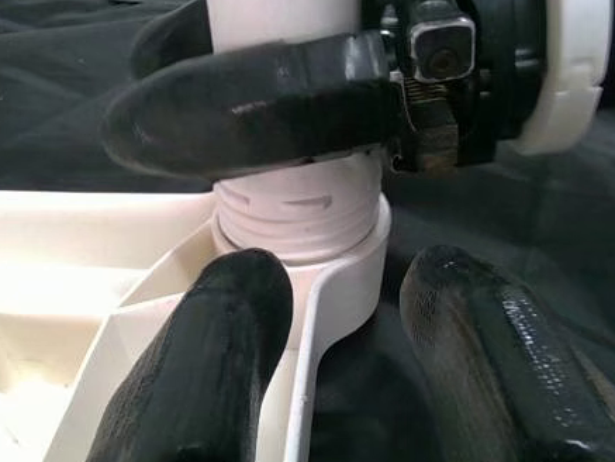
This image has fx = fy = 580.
farther of the spot at (102, 438) and the threaded collar at (297, 211)	The threaded collar at (297, 211)
dist the spot at (113, 403) to the threaded collar at (297, 211)	96 mm
the spot at (189, 230) or the spot at (365, 188) nearer camera	The spot at (365, 188)
distance the spot at (365, 188) to the spot at (20, 257)	127 mm
